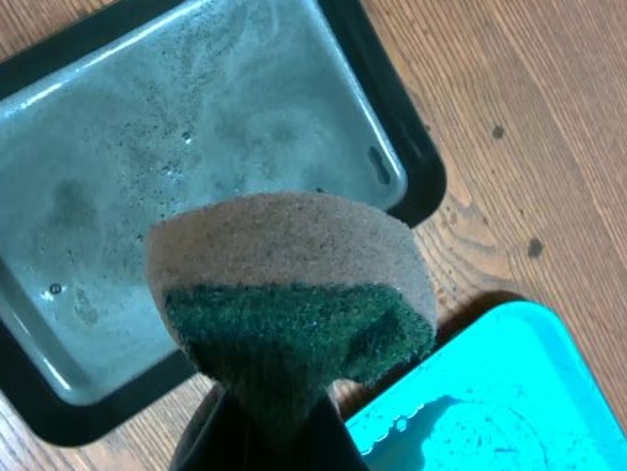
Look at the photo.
* **shallower of the spot at pixel (468, 136) and the spot at pixel (304, 88):** The spot at pixel (304, 88).
* **the spot at pixel (274, 170) distance to camera:** 11.5 inches.
* **lens-to-spot at pixel (38, 218) distance:** 10.0 inches.
* **estimated depth of the spot at pixel (222, 78):** 10.9 inches.
